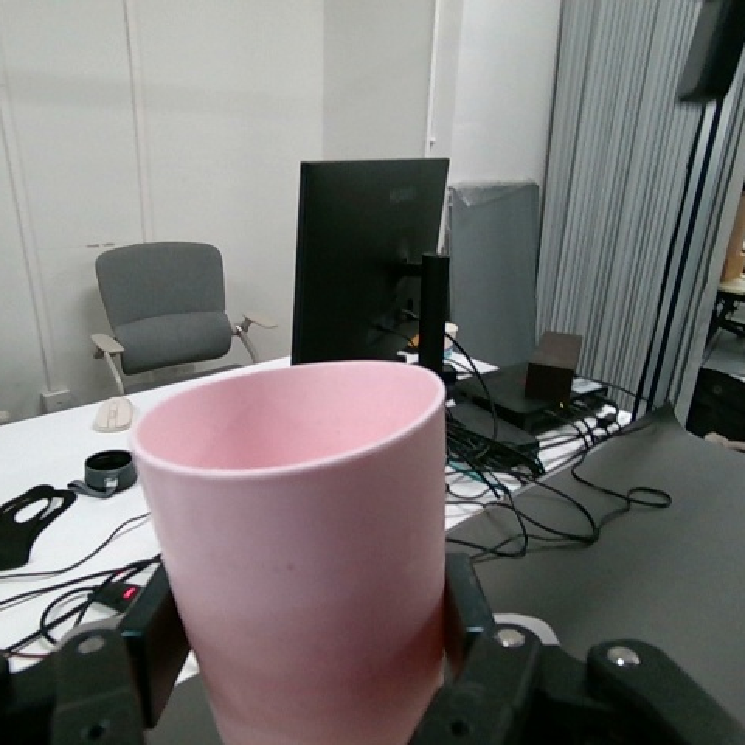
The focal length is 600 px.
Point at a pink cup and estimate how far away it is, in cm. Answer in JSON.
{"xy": [295, 480], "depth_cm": 9.7}
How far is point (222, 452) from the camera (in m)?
0.15
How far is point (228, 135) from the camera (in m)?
2.29
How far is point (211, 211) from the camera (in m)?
2.34
